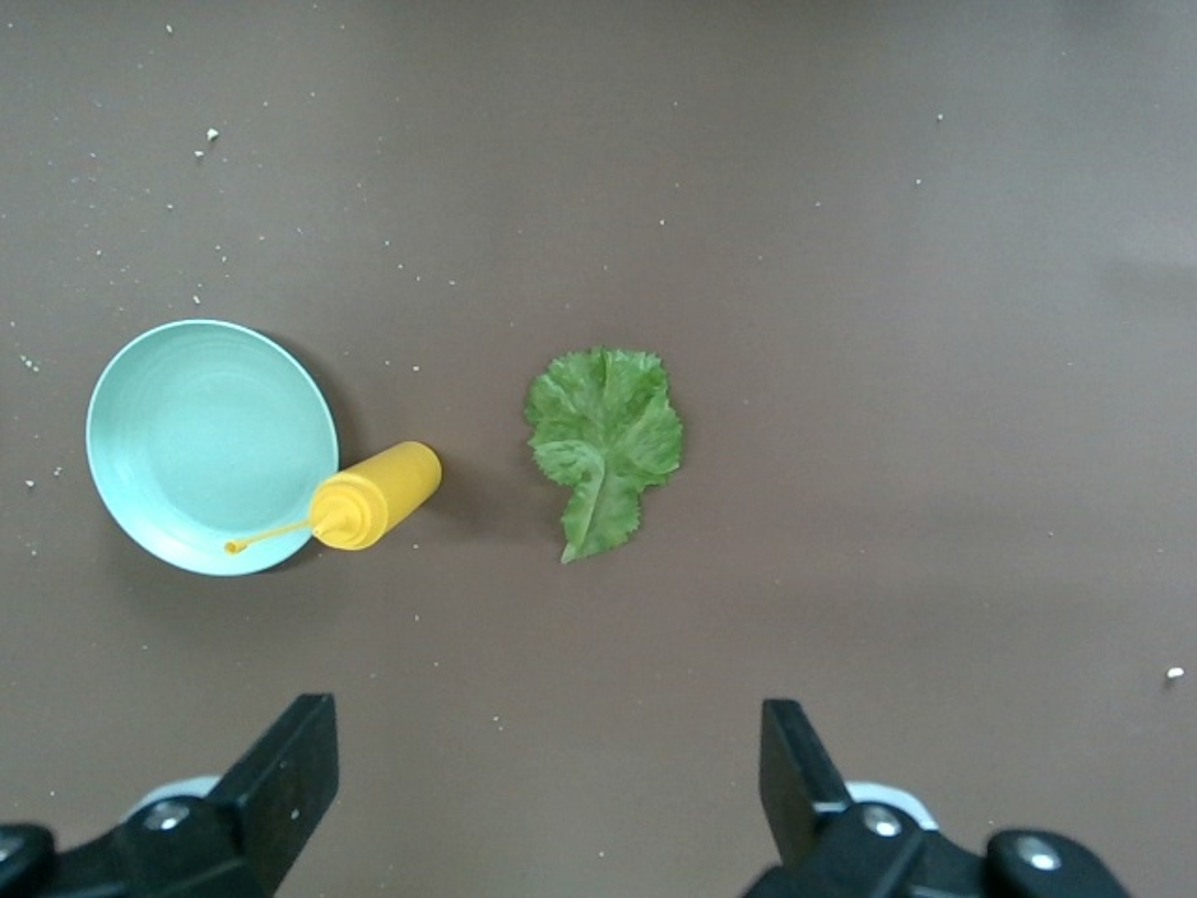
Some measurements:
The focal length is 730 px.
Q: Teleop here, how wide is the leaf at column 605, row 421 so I can set the jaws? Use a full sentence.
A: Edge to edge, the leaf at column 605, row 421 spans 4.4 in.
Q: the depth at the leaf at column 605, row 421? Use a full sentence.
A: The z-distance from the camera to the leaf at column 605, row 421 is 21.6 in.
Q: How far off is the mint-green plate at column 210, row 425 from whoever took this picture? Use a full sentence.
A: The photo places the mint-green plate at column 210, row 425 at a depth of 22.4 in.
